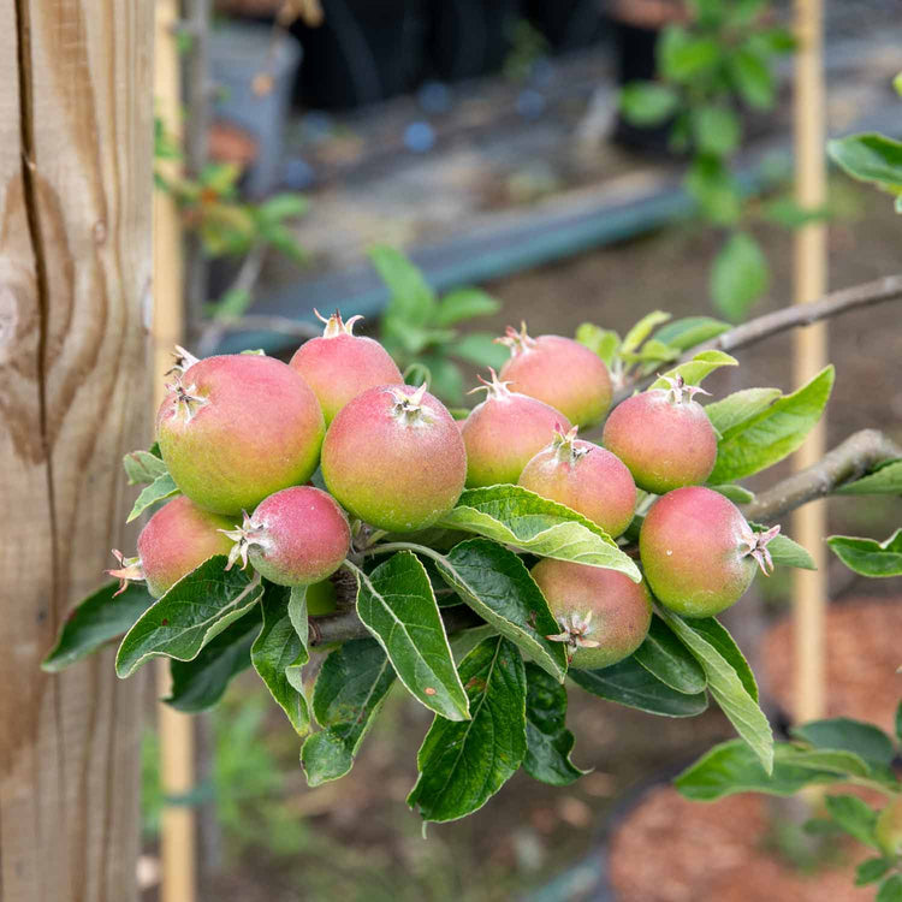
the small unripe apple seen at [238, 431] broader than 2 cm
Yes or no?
yes
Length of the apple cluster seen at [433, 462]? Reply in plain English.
15.3 cm end to end.
